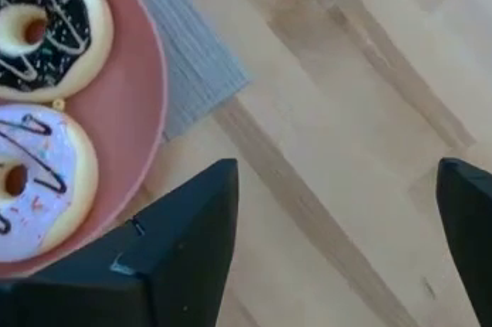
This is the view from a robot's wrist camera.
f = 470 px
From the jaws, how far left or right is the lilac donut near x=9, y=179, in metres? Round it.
left: 0.16 m
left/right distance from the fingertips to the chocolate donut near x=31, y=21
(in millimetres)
left: 166 mm
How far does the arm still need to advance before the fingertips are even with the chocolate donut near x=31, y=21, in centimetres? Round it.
~17 cm
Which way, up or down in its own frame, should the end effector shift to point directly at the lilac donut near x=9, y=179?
down
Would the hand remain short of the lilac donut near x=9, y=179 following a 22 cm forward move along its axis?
no
